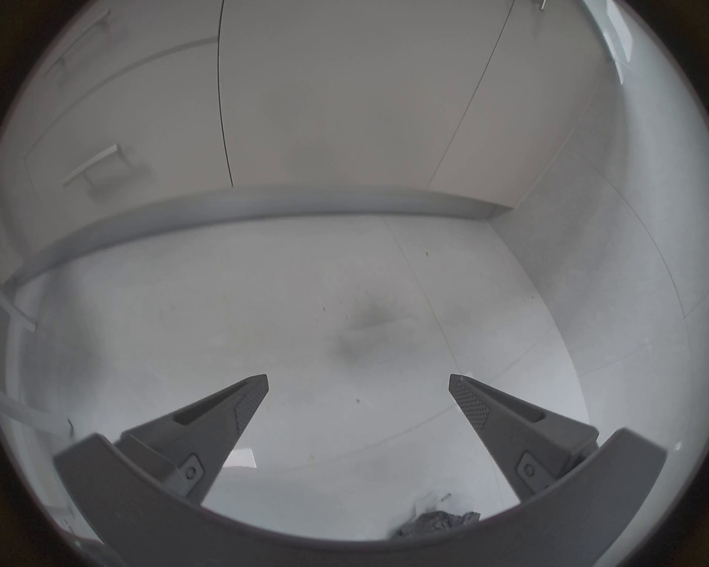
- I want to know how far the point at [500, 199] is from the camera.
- 45.2 centimetres
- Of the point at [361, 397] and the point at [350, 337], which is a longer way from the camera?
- The point at [350, 337]
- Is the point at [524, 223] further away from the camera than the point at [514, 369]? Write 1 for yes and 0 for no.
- 1
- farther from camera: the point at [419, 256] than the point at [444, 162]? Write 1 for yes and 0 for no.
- 1
